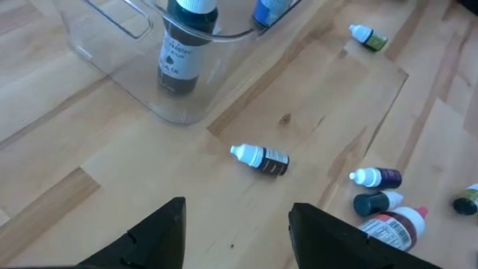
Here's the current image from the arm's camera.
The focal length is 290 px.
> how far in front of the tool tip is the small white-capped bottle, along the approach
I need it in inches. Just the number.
4.9
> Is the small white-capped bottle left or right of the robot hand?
right
